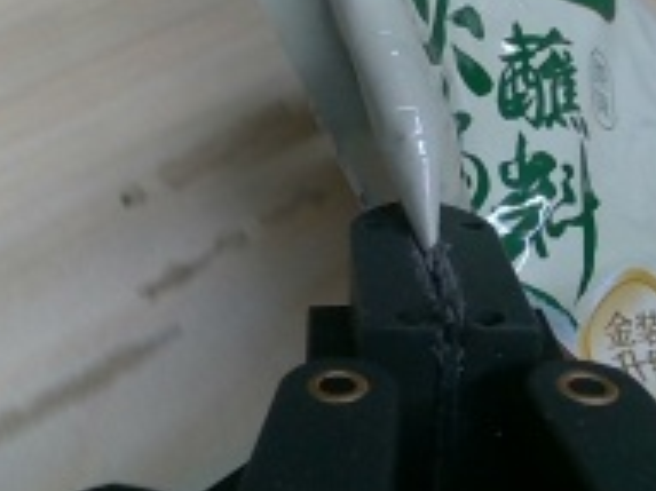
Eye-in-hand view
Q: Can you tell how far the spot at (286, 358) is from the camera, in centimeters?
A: Its depth is about 17.4 cm.
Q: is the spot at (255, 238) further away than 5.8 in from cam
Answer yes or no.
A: Yes.
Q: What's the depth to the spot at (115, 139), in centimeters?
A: It's roughly 19.3 cm from the lens.
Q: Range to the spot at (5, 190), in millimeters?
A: Approximately 185 mm.
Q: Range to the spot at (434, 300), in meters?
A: Roughly 0.087 m.
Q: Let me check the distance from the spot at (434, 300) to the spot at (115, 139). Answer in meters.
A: Looks like 0.130 m.
